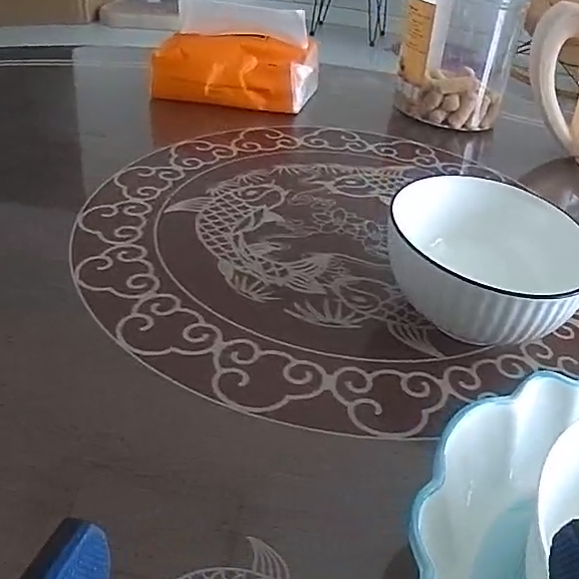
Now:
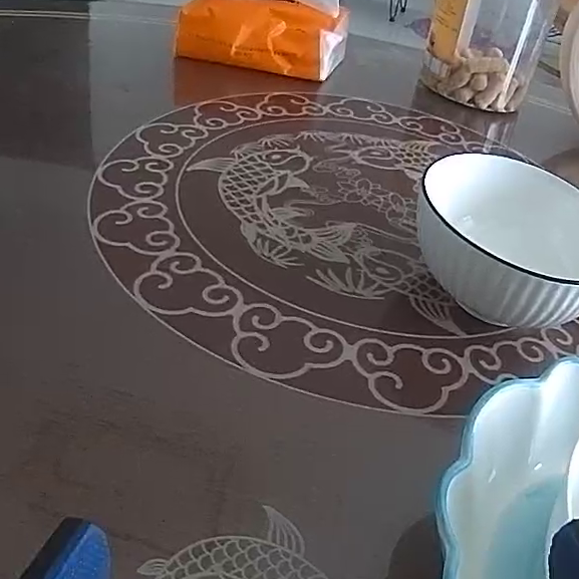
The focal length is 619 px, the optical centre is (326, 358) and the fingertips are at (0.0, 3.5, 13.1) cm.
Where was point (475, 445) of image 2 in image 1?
[447, 465]
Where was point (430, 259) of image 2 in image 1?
[403, 285]
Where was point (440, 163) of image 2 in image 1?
[409, 187]
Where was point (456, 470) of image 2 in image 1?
[428, 491]
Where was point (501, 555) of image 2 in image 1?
[486, 570]
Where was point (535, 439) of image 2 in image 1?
[513, 455]
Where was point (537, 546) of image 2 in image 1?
[520, 560]
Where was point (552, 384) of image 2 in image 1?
[525, 400]
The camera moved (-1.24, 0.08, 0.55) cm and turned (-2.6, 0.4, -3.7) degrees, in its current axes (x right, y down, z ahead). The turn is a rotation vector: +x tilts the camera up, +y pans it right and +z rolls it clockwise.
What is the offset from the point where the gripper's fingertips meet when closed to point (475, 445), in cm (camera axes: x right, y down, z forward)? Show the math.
Same point in image 1: (447, 465)
Lens distortion: small
Corrected for the turn = (447, 465) rotated by (2.6, -0.4, 3.7) degrees = (435, 444)
Disparity in x = 435 - 475 = -40 px
Pixels from centre = 435 - 326 = 109 px
Depth = (focal length * move right - pixels from centre * move ahead) / disparity = (619 * (-1.24) - 109 * 0.55) / (-40) = (-767.56 - 59.95) / (-40) = -827.51 / (-40) = 20.7 cm
Right of the camera = (x - centre x) * depth / focal length = (475 - 326) * 20.7 / 619 = 5.0 cm
Down from the camera = (y - centre y) * depth / focal length = (445 - 358) * 20.7 / 619 = 2.9 cm
Offset = (right, down, depth) - fingertips = (5.0, 2.9, 20.7) - (0.0, 3.5, 13.1) = (5.0, -0.6, 7.6) cm
Would the fingertips close on that exact spot? no
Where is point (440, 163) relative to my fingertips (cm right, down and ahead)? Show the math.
Same point in image 1: (409, 187)
Lens distortion: too large to triangulate
Estimated depth ~ 31.8 cm
Right of the camera ~ 6.1 cm
Down from the camera ~ -10.5 cm
Offset = (right, down, depth) - fingertips = (6.1, -10.5, 31.8) - (0.0, 3.5, 13.1) = (6.1, -14.0, 18.7) cm
Would the fingertips close on that exact spot? no
